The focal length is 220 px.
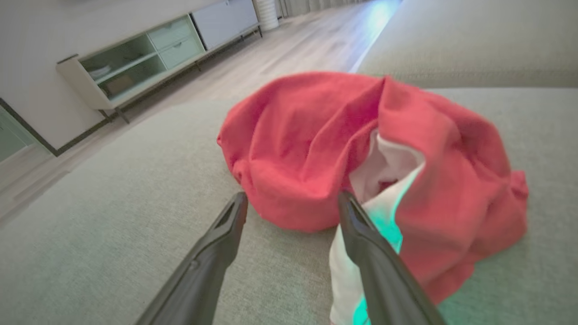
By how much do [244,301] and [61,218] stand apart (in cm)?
29.3

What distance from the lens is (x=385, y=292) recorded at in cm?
6.2

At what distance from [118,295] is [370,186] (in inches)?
7.72

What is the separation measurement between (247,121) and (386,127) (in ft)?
0.35

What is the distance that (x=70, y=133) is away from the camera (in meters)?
1.61

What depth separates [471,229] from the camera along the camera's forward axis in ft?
0.28

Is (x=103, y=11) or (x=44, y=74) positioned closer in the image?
(x=44, y=74)

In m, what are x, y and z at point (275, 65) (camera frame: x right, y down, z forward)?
(-0.111, -0.907, 1.744)

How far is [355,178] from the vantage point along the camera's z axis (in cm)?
11.4

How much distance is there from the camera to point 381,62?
1.427 feet

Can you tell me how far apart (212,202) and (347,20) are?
266.1cm

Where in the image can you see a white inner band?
[389, 167]

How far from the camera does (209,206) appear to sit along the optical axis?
198 mm

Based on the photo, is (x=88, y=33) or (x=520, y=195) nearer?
(x=520, y=195)

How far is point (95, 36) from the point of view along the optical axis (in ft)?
5.31

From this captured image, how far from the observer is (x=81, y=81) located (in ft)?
4.69

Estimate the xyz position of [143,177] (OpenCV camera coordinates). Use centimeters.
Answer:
(-17.9, -0.3, 27.0)

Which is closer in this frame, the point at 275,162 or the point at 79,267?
the point at 275,162
